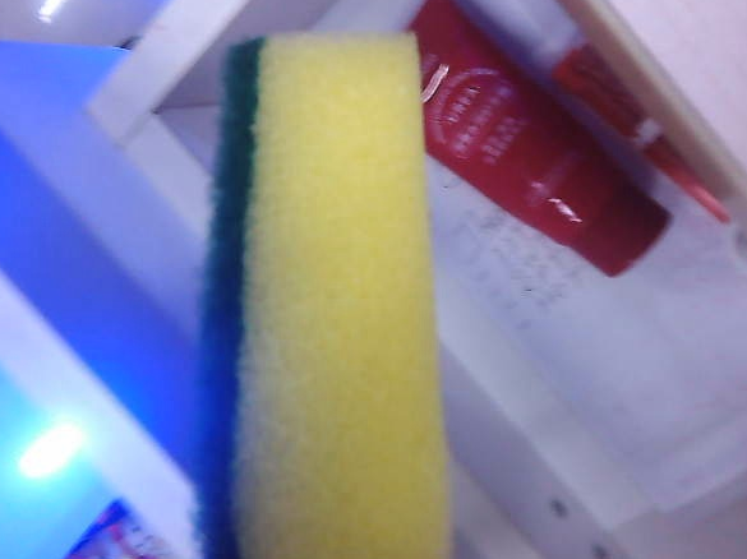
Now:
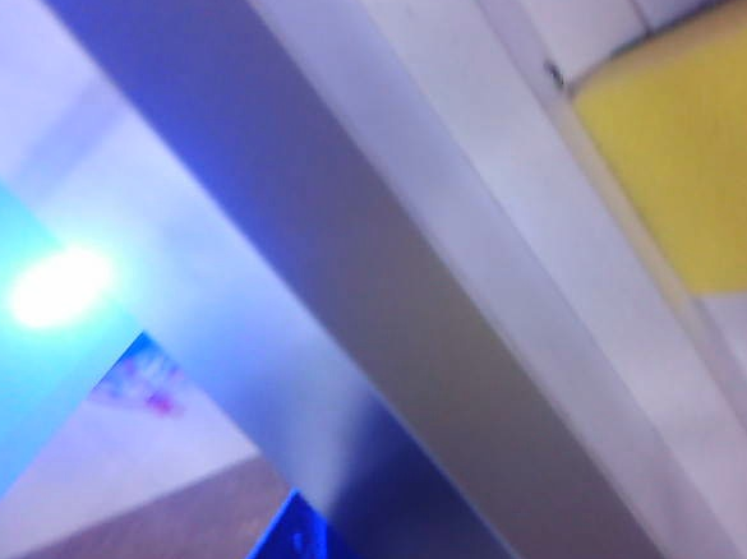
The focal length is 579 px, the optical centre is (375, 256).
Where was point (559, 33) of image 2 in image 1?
hidden
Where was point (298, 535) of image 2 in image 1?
on the gripper
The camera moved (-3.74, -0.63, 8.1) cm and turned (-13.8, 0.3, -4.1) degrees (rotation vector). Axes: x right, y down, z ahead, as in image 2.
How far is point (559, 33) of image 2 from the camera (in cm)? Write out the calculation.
Match in image 1: hidden, so can't triangulate
Estimated depth ≈ 16.4 cm
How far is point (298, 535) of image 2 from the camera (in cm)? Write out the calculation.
Match in image 1: it moves with the camera, so can't triangulate
Estimated depth ≈ 8.1 cm
